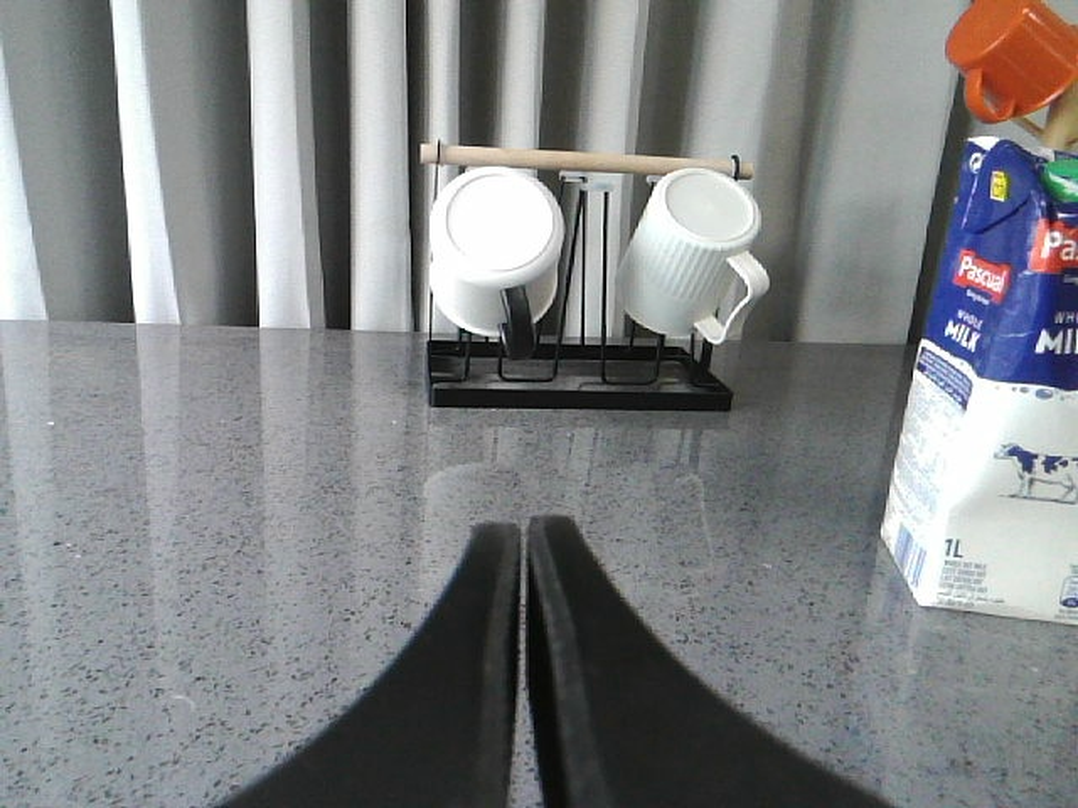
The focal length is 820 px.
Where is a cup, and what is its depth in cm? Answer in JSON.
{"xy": [686, 256], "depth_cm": 55.4}
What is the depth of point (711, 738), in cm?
6.5
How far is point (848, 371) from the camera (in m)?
0.733
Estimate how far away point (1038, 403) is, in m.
0.333
